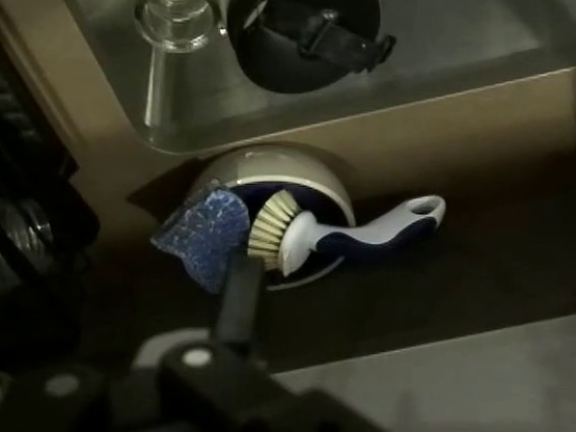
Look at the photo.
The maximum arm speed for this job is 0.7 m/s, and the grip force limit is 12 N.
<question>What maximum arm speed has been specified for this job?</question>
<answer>0.7 m/s</answer>
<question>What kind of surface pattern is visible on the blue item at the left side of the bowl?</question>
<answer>Mottled, with lighter flecks</answer>
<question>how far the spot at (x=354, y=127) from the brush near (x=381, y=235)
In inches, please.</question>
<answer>3.2 in.</answer>
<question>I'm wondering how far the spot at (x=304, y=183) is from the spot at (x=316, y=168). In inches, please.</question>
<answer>0.8 in.</answer>
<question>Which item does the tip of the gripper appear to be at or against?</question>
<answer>The blue sponge-like item</answer>
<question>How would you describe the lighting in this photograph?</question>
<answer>Dim, with dark shadowed areas</answer>
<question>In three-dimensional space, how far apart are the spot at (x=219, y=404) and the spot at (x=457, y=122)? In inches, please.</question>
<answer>19.0 in.</answer>
